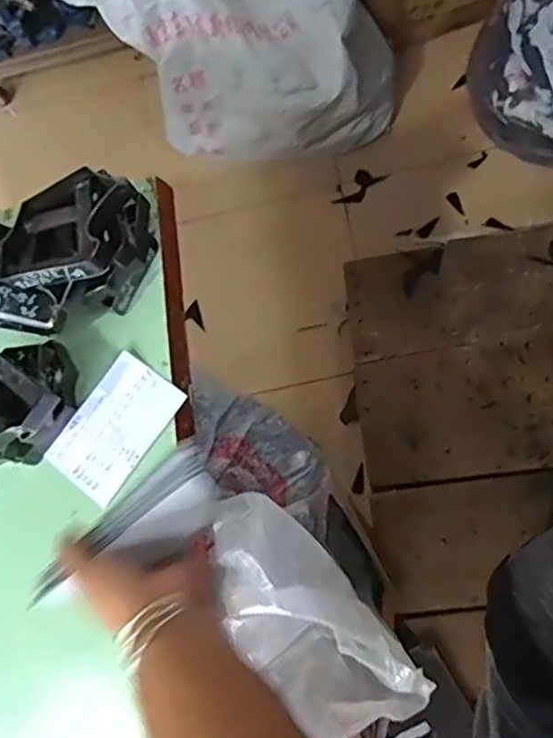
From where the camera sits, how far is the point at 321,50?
4.266 ft

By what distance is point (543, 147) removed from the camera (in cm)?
137.7

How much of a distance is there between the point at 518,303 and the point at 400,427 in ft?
1.193

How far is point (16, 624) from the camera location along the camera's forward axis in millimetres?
750

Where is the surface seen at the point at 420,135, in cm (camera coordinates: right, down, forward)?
(37.1, -60.1, 155.7)

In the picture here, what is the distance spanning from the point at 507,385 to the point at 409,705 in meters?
0.689

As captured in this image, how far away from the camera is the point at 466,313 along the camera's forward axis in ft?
4.309

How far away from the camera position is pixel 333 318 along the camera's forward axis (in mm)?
1531

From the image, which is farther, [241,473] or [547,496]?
[547,496]

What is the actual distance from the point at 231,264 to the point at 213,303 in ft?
0.363

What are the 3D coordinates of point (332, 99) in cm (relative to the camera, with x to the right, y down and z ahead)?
(12.6, -60.1, 135.6)

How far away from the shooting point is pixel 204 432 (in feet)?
2.691

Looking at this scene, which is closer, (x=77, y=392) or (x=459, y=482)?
(x=77, y=392)

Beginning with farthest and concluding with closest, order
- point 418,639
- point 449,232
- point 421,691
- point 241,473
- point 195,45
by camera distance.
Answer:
1. point 449,232
2. point 195,45
3. point 418,639
4. point 241,473
5. point 421,691

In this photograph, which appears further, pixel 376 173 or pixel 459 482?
pixel 376 173

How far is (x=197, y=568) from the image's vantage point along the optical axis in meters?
0.746

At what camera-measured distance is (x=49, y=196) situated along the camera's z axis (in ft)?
2.321

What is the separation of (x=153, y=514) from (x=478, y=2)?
149.7 centimetres

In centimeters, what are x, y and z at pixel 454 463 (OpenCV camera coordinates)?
(36.8, 19.4, 127.4)

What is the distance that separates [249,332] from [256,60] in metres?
0.624

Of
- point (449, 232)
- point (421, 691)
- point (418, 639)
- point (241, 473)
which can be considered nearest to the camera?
point (421, 691)

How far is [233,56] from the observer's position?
1274mm

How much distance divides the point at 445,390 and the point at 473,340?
122mm
